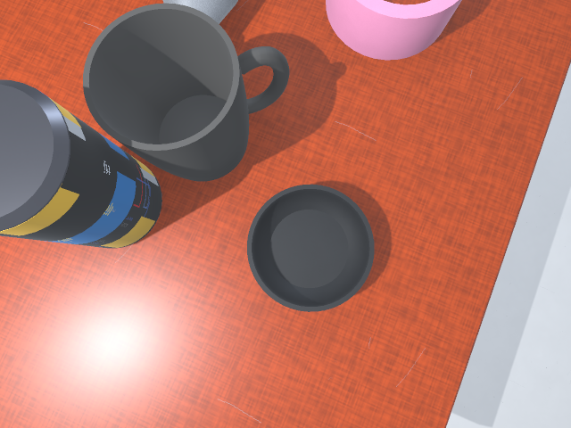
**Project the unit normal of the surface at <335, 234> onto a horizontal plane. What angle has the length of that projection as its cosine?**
90 degrees

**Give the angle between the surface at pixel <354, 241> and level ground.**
46 degrees

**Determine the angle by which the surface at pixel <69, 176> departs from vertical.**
1 degree

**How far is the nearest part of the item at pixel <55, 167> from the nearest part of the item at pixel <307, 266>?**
6.7 cm

